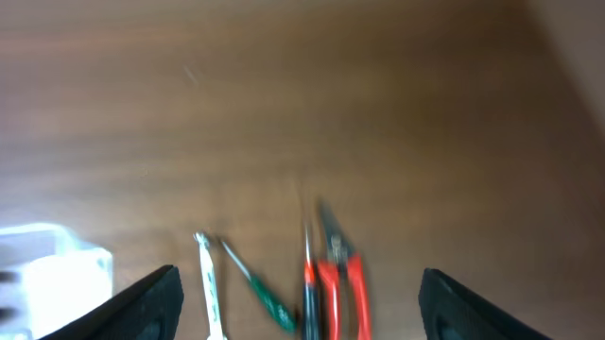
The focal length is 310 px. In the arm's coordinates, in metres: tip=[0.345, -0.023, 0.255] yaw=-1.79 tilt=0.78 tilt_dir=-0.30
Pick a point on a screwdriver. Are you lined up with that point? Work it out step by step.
Screwdriver: at (274, 305)
Going straight down, the gripper lands at: (281, 280)
Gap right in the image ≈ -0.007 m
Gap up in the image ≈ -0.026 m
Image right, in the arm's axes = (cos(yaw), sin(yaw)) = (cos(-1.79), sin(-1.79)) = (-0.217, -0.976)
Image up, in the arm's axes = (-sin(yaw), cos(yaw)) = (0.976, -0.217)
Move = gap right × image right + gap up × image up = -0.007 × (-0.217, -0.976) + (-0.026) × (0.976, -0.217) = (-0.024, 0.012) m
Target = tip + move = (0.345, -0.023) + (-0.024, 0.012) = (0.321, -0.011) m
Distance to move = √((-0.024)² + 0.012²) = 0.027 m
Lined up (within 0.02 m)? 0.027 ≥ 0.02, so no
